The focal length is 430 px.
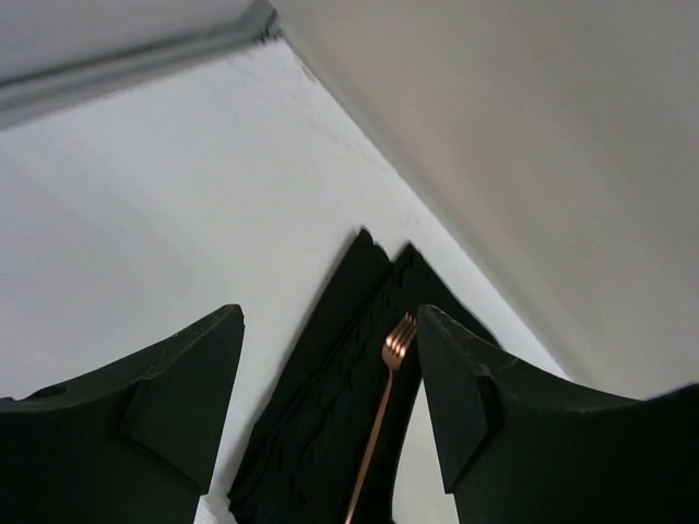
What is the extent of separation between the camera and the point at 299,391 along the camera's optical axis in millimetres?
350

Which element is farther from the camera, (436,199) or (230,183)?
(436,199)

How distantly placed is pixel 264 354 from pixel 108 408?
29.4 cm

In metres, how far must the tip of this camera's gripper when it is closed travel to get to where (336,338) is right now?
0.256

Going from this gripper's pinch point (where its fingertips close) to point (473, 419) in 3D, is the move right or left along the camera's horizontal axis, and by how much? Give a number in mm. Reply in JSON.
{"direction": "right", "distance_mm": 31}

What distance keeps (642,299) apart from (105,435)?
67.7 cm

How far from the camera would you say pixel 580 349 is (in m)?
0.672

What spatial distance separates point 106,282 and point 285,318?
14.5cm

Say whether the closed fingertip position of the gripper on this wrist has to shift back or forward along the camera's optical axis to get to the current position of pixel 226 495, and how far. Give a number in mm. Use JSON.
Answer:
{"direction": "forward", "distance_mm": 122}

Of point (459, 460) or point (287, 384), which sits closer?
point (459, 460)

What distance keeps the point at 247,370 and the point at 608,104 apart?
1.551 feet

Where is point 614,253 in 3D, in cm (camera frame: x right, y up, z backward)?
(34.8, 1.9, -56.3)

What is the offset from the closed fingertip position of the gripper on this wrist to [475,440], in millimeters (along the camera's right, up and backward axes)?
(31, -19, 63)

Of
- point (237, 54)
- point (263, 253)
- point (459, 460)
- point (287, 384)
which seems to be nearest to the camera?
point (459, 460)

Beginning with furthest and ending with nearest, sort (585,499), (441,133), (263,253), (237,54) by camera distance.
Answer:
1. (441,133)
2. (237,54)
3. (263,253)
4. (585,499)

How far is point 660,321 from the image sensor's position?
587 millimetres

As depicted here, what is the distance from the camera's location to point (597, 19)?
0.434 meters

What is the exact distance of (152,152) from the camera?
36.6 centimetres

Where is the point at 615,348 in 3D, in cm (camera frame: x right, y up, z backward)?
(40.0, -12.3, -64.4)

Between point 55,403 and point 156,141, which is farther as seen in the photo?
point 156,141

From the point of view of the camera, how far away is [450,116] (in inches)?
21.95

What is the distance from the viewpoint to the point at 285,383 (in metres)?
0.345

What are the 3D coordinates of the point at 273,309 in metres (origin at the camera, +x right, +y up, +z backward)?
(-0.069, -0.036, -0.377)

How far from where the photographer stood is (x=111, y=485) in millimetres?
67

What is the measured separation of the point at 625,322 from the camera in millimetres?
612

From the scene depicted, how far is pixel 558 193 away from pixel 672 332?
0.852 feet

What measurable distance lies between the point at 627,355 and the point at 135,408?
734 mm
